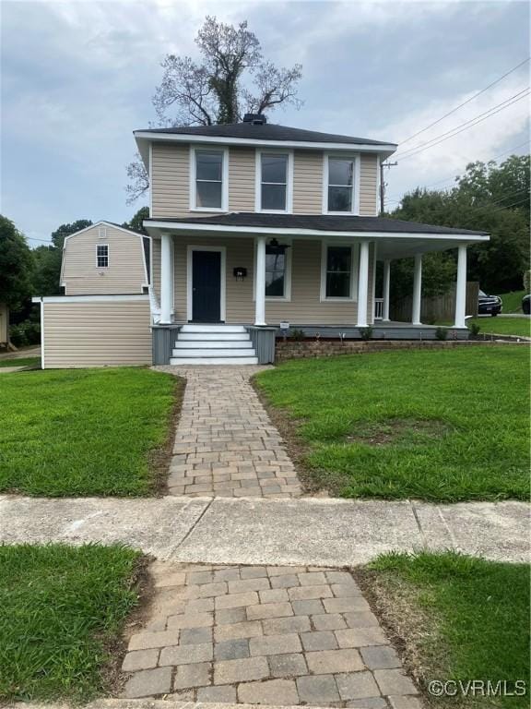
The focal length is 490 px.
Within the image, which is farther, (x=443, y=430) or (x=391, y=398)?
(x=391, y=398)

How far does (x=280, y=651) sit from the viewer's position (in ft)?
6.59

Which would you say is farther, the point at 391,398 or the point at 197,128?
the point at 197,128

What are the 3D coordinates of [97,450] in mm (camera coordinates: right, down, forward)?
(-1577, 894, 4566)

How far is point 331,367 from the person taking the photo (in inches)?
376

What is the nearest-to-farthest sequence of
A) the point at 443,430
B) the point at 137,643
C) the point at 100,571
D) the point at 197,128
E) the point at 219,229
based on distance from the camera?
the point at 137,643 < the point at 100,571 < the point at 443,430 < the point at 219,229 < the point at 197,128

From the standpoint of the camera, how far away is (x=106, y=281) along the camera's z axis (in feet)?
91.3

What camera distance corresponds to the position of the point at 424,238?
12625 millimetres

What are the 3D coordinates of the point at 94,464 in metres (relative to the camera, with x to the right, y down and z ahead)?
(-1.47, 0.95, 4.19)

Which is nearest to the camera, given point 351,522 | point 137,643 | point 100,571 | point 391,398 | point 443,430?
point 137,643

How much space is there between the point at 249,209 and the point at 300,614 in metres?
12.9

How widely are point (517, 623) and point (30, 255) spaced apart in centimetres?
2903

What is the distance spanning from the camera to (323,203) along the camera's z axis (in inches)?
557

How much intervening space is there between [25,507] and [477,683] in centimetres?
301

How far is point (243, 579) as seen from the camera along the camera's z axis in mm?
2539

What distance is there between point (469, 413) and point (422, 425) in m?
0.67

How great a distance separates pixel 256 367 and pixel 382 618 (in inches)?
335

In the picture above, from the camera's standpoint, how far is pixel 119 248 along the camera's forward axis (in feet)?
90.4

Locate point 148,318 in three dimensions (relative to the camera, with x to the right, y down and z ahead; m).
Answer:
(-3.36, -1.05, 14.04)

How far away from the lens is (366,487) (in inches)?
145

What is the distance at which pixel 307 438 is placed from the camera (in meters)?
5.01

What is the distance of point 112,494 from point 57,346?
37.2 ft

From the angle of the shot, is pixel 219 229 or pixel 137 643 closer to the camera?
pixel 137 643
